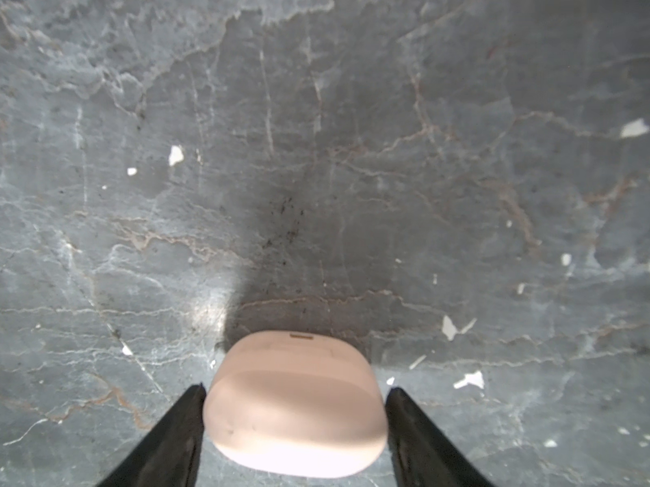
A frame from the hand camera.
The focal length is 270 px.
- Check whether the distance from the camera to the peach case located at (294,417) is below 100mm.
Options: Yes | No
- Yes
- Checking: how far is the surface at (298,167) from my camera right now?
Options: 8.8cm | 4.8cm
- 8.8cm
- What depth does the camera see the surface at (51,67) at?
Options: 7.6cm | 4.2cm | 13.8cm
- 7.6cm
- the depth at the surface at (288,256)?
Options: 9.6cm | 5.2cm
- 9.6cm
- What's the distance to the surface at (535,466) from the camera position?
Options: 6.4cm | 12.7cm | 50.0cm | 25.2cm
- 12.7cm
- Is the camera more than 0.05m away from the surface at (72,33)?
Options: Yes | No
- Yes
